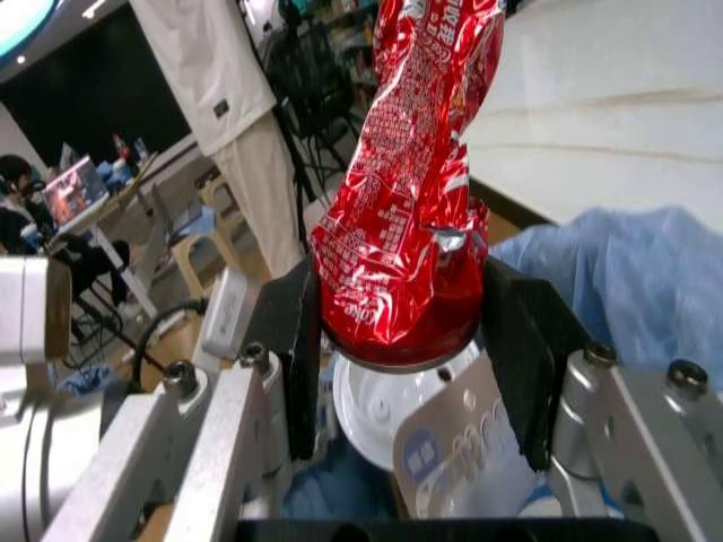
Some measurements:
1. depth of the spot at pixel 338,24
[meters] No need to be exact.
roughly 3.46 m
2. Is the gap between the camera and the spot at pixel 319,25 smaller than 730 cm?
yes
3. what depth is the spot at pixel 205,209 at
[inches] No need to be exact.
roughly 94 in
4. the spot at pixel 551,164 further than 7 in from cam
yes
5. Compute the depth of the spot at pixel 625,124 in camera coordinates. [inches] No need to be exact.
roughly 15 in
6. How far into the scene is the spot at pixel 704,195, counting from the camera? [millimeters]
roughly 270 mm
